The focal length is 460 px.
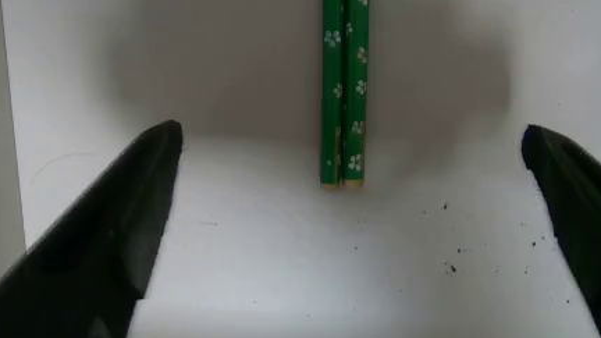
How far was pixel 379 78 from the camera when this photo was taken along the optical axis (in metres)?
0.145

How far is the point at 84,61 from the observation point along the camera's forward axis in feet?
0.493

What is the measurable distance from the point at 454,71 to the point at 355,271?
3.12 inches

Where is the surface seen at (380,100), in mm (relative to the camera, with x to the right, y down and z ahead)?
(26, -22, 148)

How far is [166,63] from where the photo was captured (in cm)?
14.8

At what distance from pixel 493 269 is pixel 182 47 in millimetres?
133

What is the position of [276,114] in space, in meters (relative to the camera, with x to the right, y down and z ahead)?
(-0.008, -0.018, 0.152)

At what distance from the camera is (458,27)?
0.138 m

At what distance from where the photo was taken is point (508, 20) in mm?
137

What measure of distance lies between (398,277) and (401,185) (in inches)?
1.43

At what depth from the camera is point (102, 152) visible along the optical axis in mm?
160

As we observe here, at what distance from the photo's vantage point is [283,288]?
17.4cm

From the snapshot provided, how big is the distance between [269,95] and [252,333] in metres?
0.094

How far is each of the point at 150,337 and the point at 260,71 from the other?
0.374 ft

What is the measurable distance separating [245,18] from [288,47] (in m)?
0.016

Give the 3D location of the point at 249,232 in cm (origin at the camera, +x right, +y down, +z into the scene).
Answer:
(-1.8, 2.3, 16.7)

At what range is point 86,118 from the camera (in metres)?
0.157

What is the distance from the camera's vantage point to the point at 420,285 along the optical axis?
0.170 m
